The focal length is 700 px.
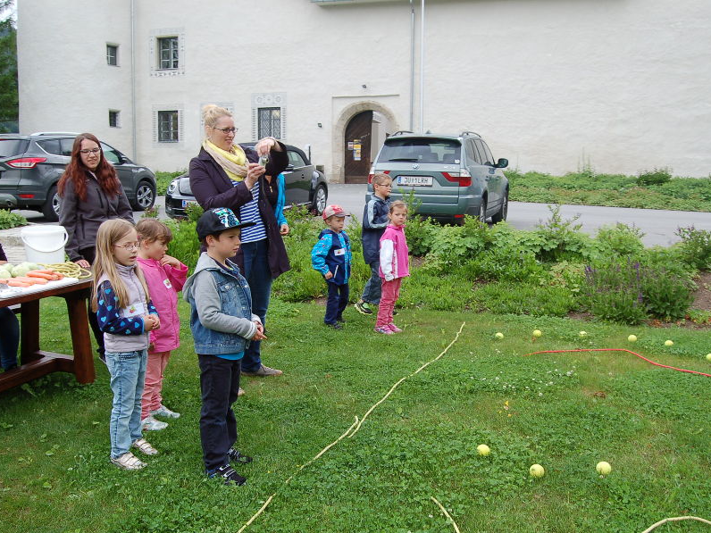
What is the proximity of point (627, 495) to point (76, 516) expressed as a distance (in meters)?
2.71

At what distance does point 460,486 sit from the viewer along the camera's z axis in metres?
3.63

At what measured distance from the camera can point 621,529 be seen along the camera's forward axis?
3.20 m

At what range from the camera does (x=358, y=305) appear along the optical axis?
300 inches

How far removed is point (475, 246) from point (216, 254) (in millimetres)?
5750

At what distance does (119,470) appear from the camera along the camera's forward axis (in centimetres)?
380

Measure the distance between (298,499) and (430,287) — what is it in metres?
5.02

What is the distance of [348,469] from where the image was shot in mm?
3816

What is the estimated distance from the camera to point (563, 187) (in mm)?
22190

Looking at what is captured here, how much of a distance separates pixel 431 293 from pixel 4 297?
4.89m

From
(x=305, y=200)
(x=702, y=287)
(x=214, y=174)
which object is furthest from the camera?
(x=305, y=200)

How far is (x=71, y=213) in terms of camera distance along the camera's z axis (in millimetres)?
5176

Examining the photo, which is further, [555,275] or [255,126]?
[255,126]

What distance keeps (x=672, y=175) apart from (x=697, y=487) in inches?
873

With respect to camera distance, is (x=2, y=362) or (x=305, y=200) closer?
(x=2, y=362)

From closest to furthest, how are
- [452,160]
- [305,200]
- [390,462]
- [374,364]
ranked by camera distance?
[390,462]
[374,364]
[452,160]
[305,200]

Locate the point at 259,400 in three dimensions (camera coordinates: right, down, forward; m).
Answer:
(-0.66, 0.92, 4.85)

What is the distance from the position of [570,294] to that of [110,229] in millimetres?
5518

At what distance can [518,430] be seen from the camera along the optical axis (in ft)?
14.2

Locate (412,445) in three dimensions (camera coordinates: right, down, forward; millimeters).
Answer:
(330, 1039, 4077)

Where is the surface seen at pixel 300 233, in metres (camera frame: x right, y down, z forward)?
(-0.80, -0.48, 10.26)

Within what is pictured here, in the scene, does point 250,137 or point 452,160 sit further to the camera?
point 250,137

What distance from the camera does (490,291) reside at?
805cm
